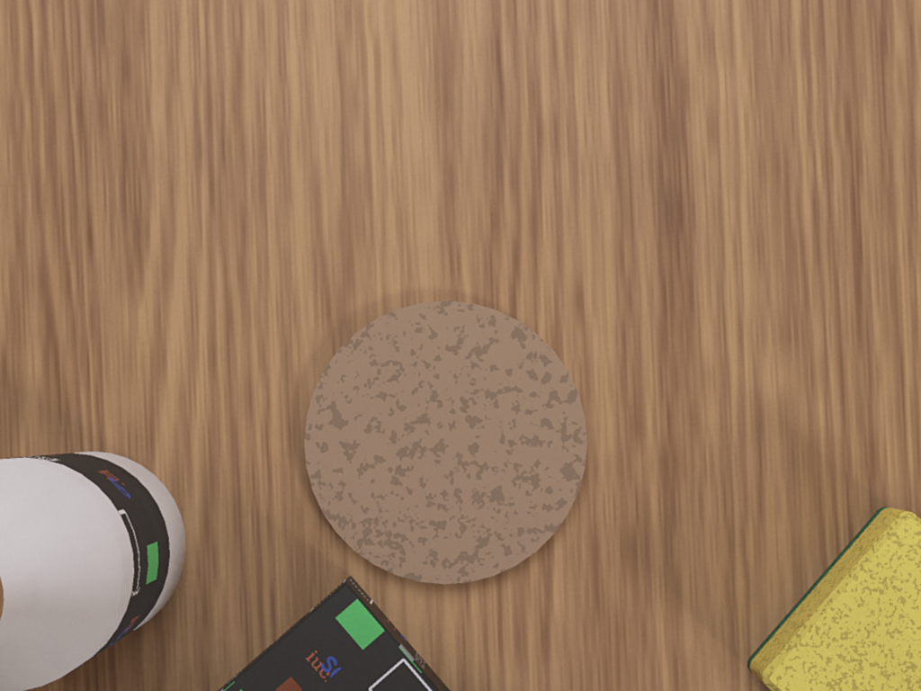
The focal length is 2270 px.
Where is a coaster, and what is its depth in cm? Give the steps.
Pixel: (445, 442)
Edge pixels: (346, 343), (545, 542)
Size in the image = √((545 − 346)² + (542 − 343)²) = 281 px
True size ≈ 8.9 cm
Depth = focal length × true size / size in the image = 2270 × 8.9 / 281 = 71.9 cm
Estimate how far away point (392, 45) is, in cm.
73.0
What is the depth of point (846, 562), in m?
0.703
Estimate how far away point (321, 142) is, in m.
0.729
